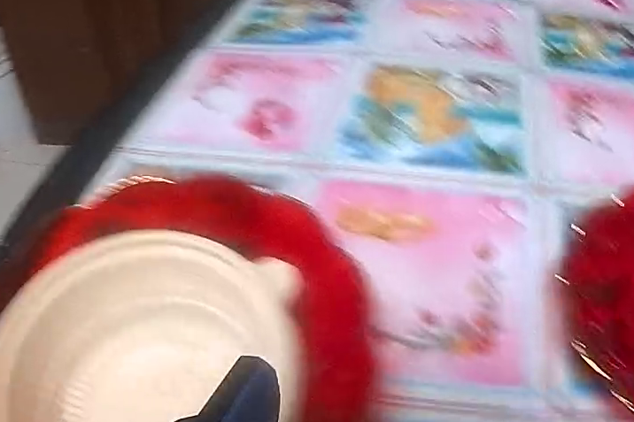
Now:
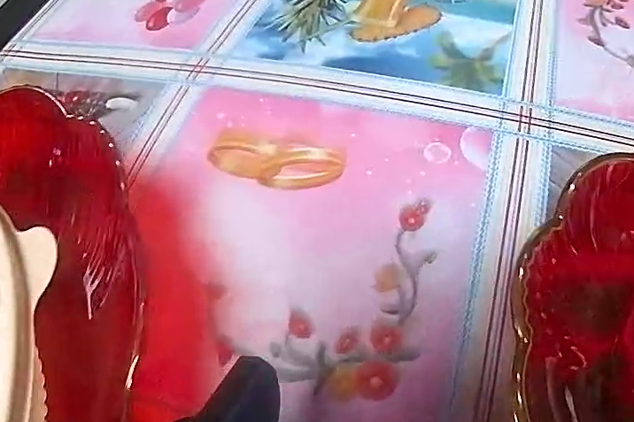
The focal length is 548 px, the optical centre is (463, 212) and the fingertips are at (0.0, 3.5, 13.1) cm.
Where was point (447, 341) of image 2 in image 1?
[520, 320]
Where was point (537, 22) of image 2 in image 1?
[537, 123]
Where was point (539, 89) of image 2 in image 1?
[546, 169]
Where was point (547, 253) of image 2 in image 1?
[574, 261]
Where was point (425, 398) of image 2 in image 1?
[514, 351]
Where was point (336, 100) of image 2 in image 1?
[417, 184]
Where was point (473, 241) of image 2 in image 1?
[525, 264]
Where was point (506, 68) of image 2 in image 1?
[522, 157]
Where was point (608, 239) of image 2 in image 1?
[604, 254]
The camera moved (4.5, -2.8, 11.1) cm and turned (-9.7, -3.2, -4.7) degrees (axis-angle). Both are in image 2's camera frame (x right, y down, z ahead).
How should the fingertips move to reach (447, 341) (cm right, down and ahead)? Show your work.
Match in image 1: (520, 320)
Lens distortion: small
Corrected for the turn = (520, 320) rotated by (9.7, 3.2, 4.7) degrees = (545, 232)
Shift in y = 232 - 341 = -109 px
Pixels from centre = 232 - 212 = 20 px
Depth = (focal length * move down - pixels from centre * move ahead) / shift = (548 * (-2.8) - 20 * 11.1) / (-109) = (-1534.4 - 222) / (-109) = -1756.4 / (-109) = 16.1 cm
Right of the camera = (x - centre x) * depth / focal length = (447 - 463) * 16.1 / 548 = -0.5 cm
Down from the camera = (y - centre y) * depth / focal length = (341 - 212) * 16.1 / 548 = 3.8 cm
From the fingertips = (right, down, depth) - fingertips = (-0.5, 3.8, 16.1) - (0.0, 3.5, 13.1) = (-0.5, 0.3, 3.0) cm
Between the fingers? no
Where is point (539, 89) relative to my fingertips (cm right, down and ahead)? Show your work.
Match in image 1: (546, 169)
Lens distortion: small
Corrected for the turn = (546, 169) rotated by (9.7, 3.2, 4.7) degrees = (588, 81)
Shift in x = 588 - 539 = 49 px
Pixels from centre = 588 - 463 = 125 px
Depth = (focal length * move right - pixels from centre * move ahead) / shift = (548 * 4.5 - 125 * 11.1) / 49 = (2466 - 1387.5) / 49 = 1078.5 / 49 = 22.0 cm
Right of the camera: about 3.1 cm
Down from the camera: about -5.1 cm
From the fingertips = (right, down, depth) - fingertips = (3.1, -5.1, 22.0) - (0.0, 3.5, 13.1) = (3.1, -8.6, 8.9) cm
Between the fingers? no
